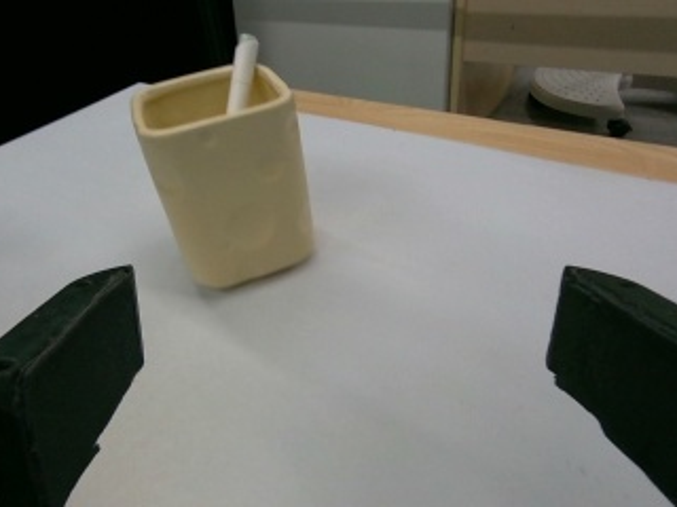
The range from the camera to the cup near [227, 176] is 23.0 centimeters.
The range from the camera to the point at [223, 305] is 27.4 centimeters.
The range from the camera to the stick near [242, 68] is 25.9 centimeters.
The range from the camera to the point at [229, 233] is 25.0 centimeters.
